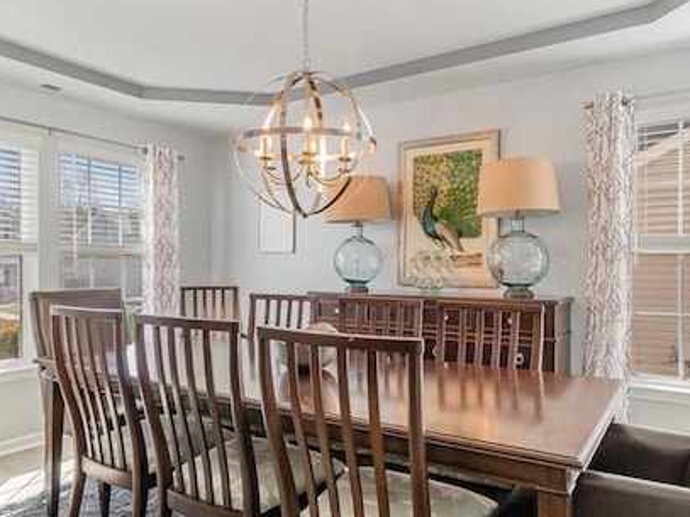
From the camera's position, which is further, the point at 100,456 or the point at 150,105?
the point at 150,105

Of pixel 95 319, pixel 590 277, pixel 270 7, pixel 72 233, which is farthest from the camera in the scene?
pixel 72 233

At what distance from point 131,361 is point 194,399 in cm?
89

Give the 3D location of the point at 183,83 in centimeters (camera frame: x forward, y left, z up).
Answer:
(390, 115, 124)

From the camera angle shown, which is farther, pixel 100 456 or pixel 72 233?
pixel 72 233

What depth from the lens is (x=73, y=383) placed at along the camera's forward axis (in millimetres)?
2164

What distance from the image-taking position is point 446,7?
2.79 m

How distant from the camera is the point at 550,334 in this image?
3.14 metres

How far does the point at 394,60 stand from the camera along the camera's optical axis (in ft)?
11.5

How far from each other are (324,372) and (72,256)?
2691mm

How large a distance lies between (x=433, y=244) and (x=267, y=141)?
189 centimetres

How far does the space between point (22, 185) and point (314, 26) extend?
7.64ft

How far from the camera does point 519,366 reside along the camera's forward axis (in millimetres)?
3201

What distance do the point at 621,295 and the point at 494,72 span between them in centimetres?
154

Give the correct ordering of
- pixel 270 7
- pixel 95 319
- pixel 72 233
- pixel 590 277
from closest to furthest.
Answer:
pixel 95 319
pixel 270 7
pixel 590 277
pixel 72 233

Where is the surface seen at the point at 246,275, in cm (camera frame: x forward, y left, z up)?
(497, 90, -16)

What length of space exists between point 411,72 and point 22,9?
2194 mm

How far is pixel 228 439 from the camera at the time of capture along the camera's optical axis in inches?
89.5

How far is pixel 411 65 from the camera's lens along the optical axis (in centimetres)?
355

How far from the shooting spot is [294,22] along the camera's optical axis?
2926 millimetres

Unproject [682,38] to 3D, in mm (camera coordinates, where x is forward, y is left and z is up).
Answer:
(2991, -1767, 1154)

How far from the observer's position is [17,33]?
297cm
